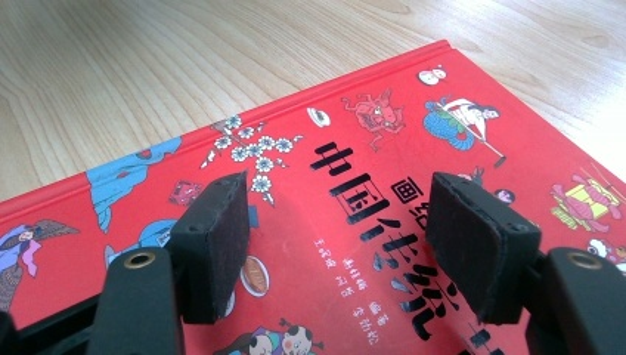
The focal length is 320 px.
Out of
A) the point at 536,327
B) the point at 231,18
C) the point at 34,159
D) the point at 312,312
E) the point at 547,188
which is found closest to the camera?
the point at 536,327

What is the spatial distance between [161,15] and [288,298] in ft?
0.629

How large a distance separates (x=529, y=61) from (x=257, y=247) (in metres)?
0.175

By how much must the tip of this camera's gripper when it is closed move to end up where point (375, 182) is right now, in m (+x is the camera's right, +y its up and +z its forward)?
(0.014, 0.005, 0.006)

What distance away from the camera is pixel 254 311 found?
9.4 cm

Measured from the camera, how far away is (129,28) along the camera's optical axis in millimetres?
191

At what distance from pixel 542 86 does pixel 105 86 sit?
8.81 inches

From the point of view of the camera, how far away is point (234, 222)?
0.261ft

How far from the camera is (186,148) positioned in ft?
0.418

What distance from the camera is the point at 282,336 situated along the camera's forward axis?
9.0cm

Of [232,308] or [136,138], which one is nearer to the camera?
[232,308]

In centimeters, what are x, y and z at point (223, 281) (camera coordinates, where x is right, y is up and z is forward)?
(-2.0, -2.4, 7.2)

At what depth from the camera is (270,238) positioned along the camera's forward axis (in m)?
0.106

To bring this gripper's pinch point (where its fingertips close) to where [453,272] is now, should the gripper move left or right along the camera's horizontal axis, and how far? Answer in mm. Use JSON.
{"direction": "right", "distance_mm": 26}

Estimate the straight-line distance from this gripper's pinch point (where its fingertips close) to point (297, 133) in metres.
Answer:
0.034

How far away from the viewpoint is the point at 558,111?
0.501ft

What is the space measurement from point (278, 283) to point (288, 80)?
106mm

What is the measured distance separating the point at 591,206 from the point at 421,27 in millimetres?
131

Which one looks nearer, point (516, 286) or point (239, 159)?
point (516, 286)

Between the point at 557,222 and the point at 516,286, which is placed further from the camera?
the point at 557,222

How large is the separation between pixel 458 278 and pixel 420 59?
0.116 metres

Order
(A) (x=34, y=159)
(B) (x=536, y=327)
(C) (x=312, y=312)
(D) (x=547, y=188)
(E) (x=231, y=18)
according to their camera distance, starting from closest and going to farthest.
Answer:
(B) (x=536, y=327), (C) (x=312, y=312), (D) (x=547, y=188), (A) (x=34, y=159), (E) (x=231, y=18)

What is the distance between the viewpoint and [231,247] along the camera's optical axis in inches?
3.04

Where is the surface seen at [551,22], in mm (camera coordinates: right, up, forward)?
(145, 93, 193)

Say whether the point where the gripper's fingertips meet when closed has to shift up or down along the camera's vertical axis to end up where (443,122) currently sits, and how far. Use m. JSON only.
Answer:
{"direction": "up", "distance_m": 0.030}

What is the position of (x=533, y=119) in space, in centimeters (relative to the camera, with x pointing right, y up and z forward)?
(9.4, 2.5, 13.5)

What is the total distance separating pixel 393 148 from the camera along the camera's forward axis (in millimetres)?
127
